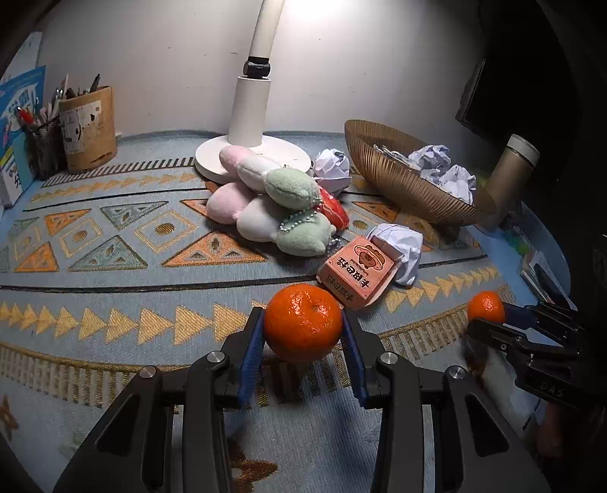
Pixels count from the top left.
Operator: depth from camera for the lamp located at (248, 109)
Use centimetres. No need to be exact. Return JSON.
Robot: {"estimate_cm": 26}
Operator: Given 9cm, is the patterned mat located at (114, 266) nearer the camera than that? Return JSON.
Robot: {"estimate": false}
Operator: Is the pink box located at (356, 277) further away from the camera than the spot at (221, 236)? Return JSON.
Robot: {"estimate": false}
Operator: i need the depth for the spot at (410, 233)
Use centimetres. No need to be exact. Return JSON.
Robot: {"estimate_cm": 20}
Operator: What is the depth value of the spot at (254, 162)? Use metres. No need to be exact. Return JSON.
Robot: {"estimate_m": 0.18}
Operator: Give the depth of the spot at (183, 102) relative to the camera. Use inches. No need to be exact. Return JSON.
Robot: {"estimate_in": 11}
